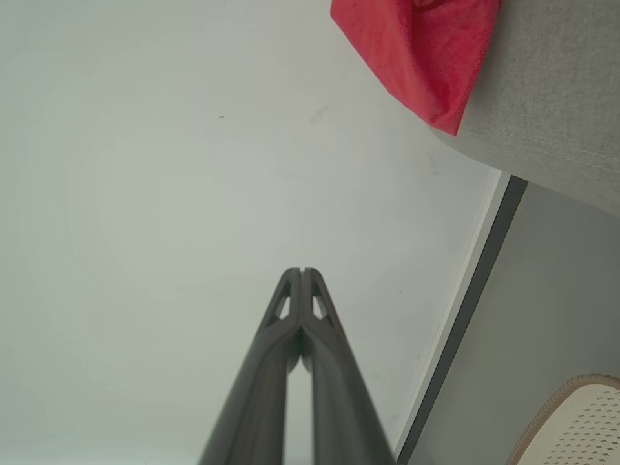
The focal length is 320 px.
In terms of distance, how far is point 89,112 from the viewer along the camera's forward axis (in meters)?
0.52

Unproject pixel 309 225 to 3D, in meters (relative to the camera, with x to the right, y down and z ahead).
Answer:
(-0.001, -0.013, 0.628)

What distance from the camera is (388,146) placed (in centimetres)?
58.0

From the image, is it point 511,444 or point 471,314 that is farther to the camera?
point 471,314

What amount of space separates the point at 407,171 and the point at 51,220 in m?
0.68

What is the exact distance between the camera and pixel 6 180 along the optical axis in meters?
0.54

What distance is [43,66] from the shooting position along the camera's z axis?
0.49 meters

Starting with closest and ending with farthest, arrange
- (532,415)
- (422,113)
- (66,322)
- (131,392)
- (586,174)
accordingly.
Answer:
1. (586,174)
2. (422,113)
3. (532,415)
4. (66,322)
5. (131,392)

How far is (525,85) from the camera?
0.704 ft

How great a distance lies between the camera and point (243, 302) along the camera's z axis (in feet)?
2.26

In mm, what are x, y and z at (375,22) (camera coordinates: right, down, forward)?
(48, -153, 238)

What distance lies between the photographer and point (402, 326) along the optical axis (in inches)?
29.19

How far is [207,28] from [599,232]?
68.3 centimetres

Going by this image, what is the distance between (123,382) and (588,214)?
104.6 centimetres

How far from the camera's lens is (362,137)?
57.1 centimetres

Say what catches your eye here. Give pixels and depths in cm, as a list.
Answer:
- seat (598, 110): 16.5 cm

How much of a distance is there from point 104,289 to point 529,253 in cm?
87.7

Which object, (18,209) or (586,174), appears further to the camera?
(18,209)
